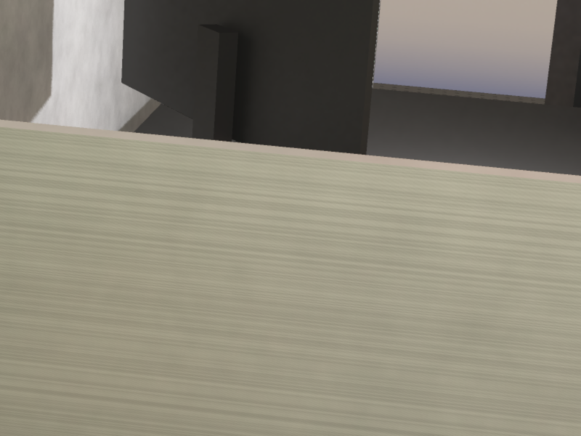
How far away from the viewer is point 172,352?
1.019 m

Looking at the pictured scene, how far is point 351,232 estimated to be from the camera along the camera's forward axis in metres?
0.979

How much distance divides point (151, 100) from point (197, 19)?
3.116ft

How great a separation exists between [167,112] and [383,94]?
1.582 feet

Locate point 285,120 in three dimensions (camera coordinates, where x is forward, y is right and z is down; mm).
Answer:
(1631, -6, -109)

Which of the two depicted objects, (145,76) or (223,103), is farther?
(145,76)

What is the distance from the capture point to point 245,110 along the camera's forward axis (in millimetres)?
1708

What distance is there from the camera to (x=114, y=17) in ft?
7.718

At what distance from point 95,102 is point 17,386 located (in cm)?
128.2

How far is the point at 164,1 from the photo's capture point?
73.58 inches

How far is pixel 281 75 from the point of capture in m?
1.630

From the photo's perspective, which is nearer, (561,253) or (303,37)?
(561,253)

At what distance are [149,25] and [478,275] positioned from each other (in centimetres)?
102.8

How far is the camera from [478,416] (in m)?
1.006

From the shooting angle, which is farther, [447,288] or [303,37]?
[303,37]

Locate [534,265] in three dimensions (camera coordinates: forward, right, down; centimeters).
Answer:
(97.1, 16.2, 3.2)

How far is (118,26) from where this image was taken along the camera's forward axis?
94.12 inches
